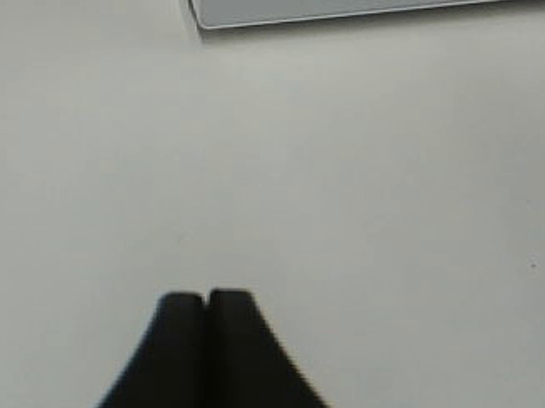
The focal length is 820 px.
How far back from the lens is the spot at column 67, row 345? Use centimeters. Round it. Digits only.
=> 39
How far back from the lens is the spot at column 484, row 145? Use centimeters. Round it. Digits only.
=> 49
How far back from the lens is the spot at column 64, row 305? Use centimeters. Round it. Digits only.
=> 40
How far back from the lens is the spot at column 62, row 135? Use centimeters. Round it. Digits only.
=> 47
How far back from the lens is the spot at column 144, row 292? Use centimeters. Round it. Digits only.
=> 41
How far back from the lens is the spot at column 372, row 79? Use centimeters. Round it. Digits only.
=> 51
